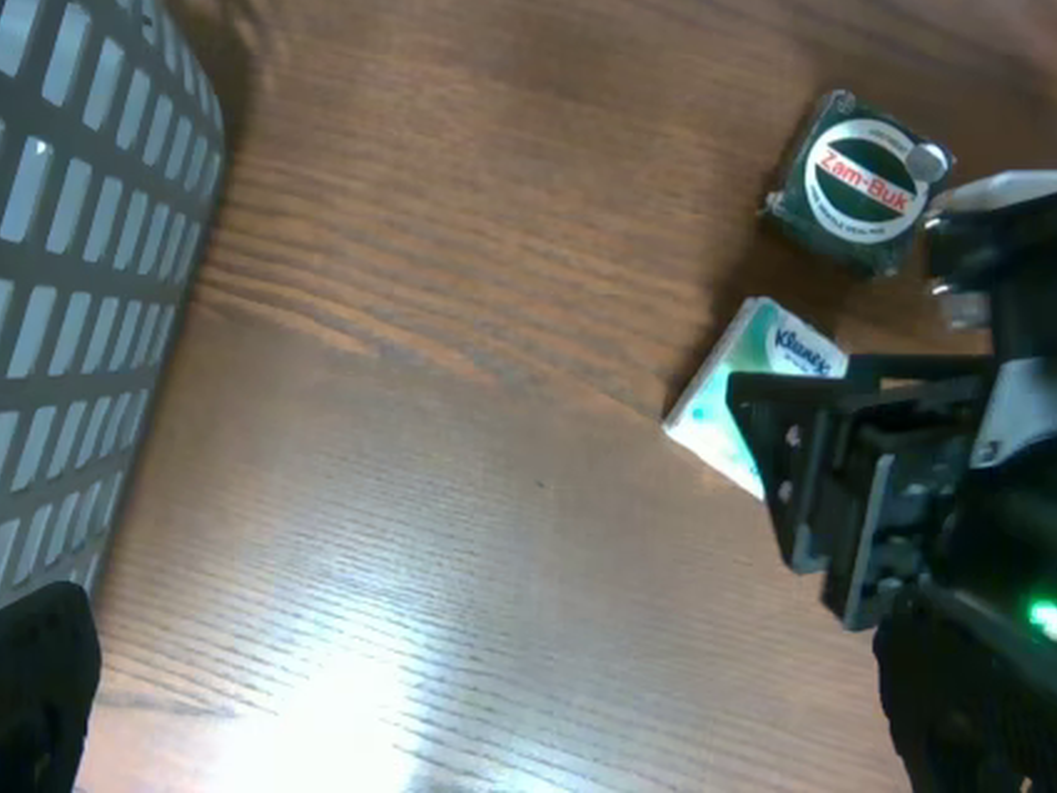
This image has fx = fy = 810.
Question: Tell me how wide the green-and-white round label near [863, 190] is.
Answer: 4.5cm

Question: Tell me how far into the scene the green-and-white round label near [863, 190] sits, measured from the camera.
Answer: Close to 35.9cm.

